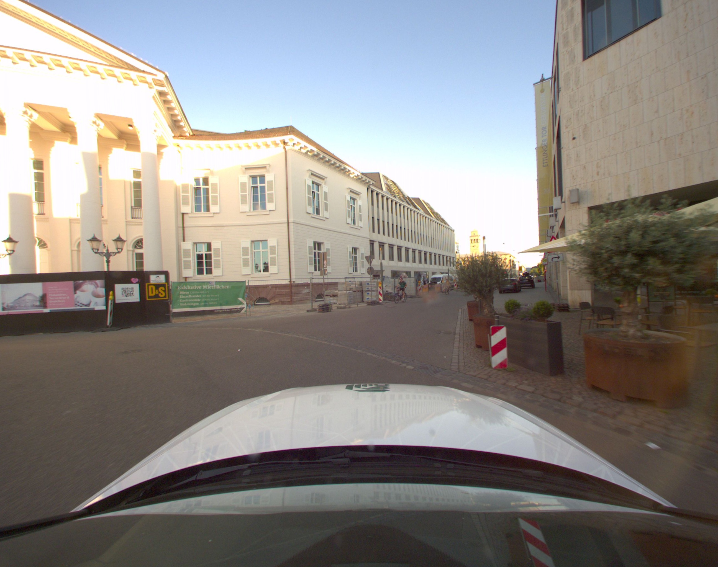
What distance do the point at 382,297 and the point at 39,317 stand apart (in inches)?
675

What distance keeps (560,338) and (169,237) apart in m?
24.3

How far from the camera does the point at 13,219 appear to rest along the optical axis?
48.3 feet

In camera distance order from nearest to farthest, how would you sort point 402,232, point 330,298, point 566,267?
1. point 566,267
2. point 330,298
3. point 402,232

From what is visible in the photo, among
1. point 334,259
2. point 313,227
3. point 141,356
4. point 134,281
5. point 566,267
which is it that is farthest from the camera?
point 334,259

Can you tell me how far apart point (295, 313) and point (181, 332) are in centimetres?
614

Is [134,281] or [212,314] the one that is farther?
[212,314]

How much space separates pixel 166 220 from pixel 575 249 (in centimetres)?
2462

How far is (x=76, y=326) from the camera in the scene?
11.5 m

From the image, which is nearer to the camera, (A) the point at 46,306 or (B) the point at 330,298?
(A) the point at 46,306

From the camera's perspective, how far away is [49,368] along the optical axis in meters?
5.23

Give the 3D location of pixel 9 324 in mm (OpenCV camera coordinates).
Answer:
(-14795, 1774, 11220)

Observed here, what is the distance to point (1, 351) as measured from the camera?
23.8ft

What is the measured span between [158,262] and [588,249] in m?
21.1

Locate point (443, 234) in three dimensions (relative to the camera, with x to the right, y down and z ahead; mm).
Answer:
(16570, -9717, 55948)

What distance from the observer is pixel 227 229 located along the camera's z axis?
21.6 meters

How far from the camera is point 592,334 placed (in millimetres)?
3857

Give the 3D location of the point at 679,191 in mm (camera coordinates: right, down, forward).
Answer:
(11253, -3178, 9584)

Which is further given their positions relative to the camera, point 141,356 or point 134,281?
point 134,281

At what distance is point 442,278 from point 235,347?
123 feet

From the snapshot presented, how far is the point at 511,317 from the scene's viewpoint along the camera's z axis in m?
4.95

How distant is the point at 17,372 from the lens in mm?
4953

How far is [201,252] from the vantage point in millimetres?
21671
